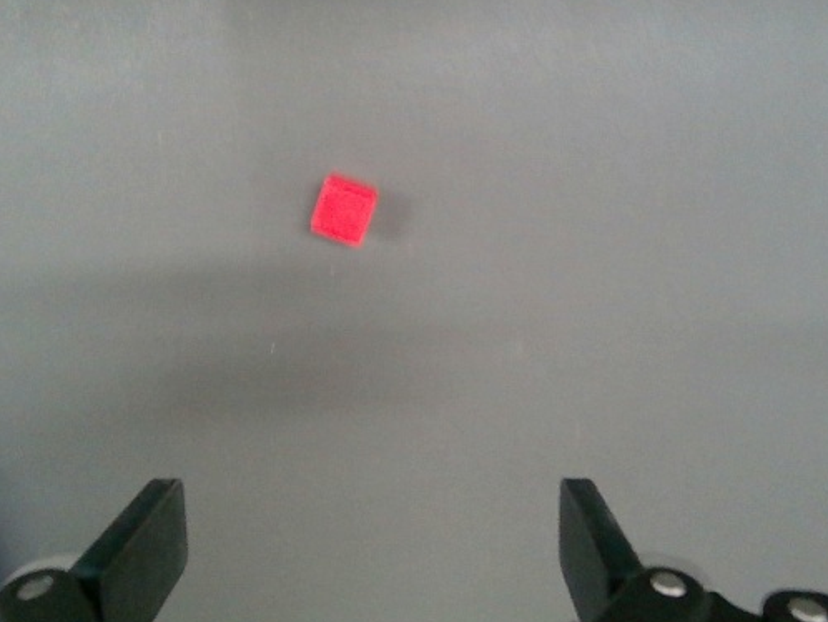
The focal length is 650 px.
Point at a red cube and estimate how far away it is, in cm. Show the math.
Position in the image: (343, 210)
Edges: (334, 240), (354, 180)
Span in pixels = √((354 - 334)² + (240 - 180)²) = 63 px
Real span ≈ 4.5 cm
Distance = focal length × real span / span in pixels = 650 × 4.5 / 63 = 46.4 cm
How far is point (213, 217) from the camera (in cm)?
47.1
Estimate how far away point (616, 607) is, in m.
0.101
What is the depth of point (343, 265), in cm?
47.9
